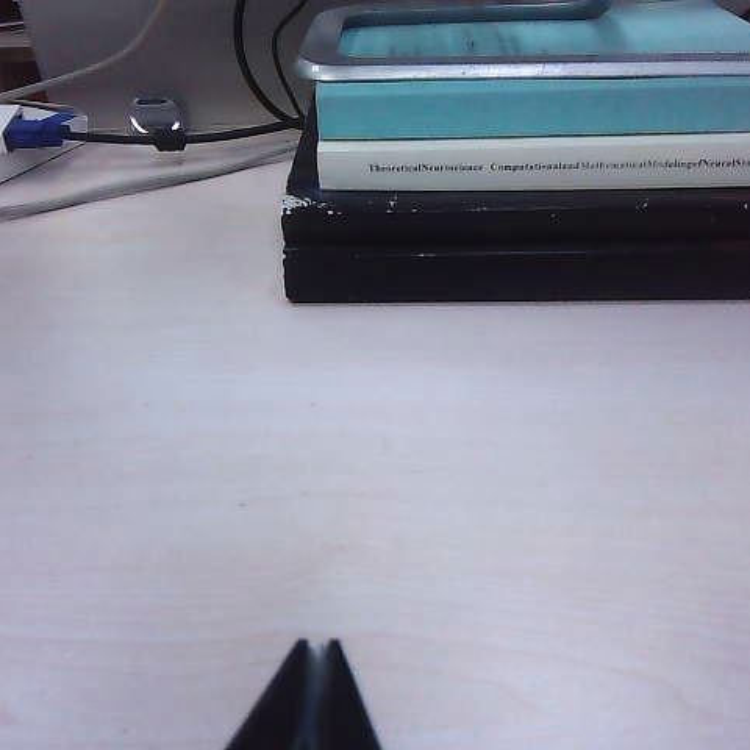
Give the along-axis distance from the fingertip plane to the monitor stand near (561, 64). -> approximately 32.6 cm
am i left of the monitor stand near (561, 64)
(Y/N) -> Y
